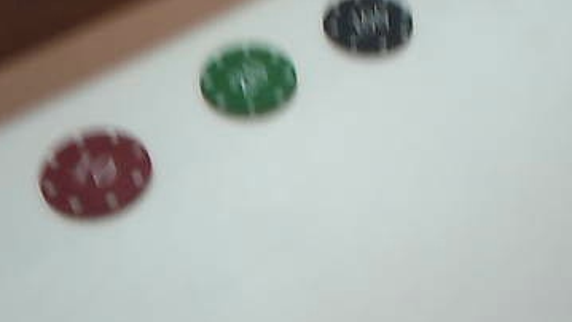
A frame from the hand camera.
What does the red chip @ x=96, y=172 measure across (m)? That'd be about 0.039m.
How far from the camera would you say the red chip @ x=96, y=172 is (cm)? Depth: 26.0cm.
